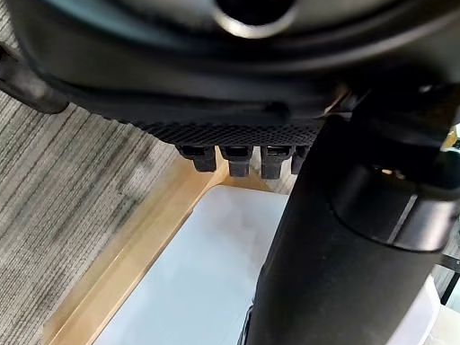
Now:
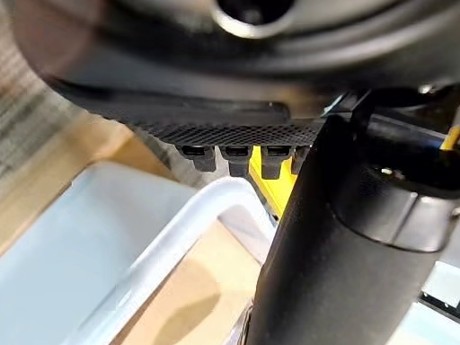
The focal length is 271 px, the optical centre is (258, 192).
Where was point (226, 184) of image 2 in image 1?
hidden
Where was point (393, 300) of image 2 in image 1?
on the gripper
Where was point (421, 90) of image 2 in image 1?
on the gripper
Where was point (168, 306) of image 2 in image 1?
hidden
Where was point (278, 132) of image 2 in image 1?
on the gripper
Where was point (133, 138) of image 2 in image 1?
hidden
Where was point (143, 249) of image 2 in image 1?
hidden
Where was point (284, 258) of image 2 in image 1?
on the gripper
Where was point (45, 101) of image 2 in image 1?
hidden
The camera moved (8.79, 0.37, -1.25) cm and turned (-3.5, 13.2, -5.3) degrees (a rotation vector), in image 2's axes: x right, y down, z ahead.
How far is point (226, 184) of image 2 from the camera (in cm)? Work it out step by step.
Same point in image 1: hidden, so can't triangulate
Estimated depth ≈ 30.2 cm
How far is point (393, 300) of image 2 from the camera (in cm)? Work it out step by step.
Same point in image 1: it moves with the camera, so can't triangulate
Estimated depth ≈ 6.8 cm
